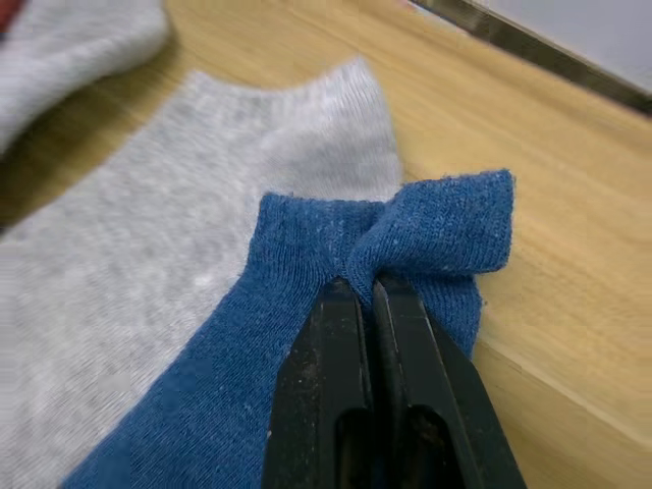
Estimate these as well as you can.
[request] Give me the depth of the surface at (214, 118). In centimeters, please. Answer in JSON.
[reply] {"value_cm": 15.0}
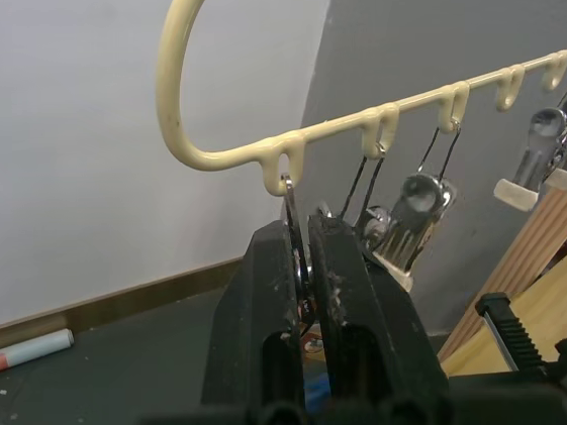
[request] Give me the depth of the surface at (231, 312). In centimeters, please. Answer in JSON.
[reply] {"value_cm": 7.0}
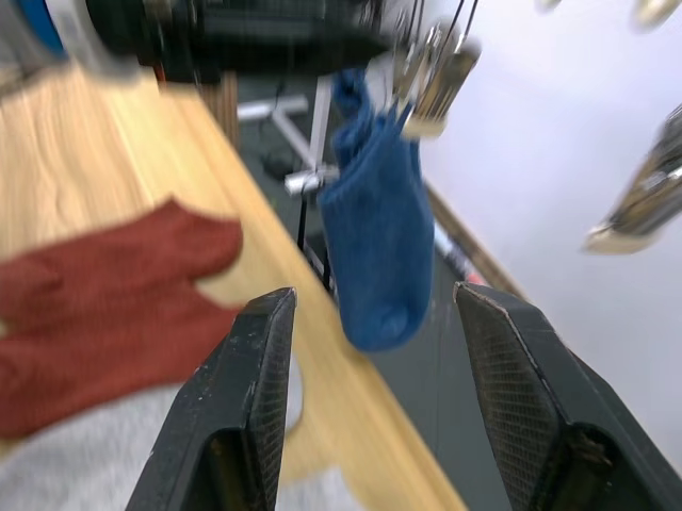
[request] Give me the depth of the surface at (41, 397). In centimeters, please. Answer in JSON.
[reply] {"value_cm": 25.7}
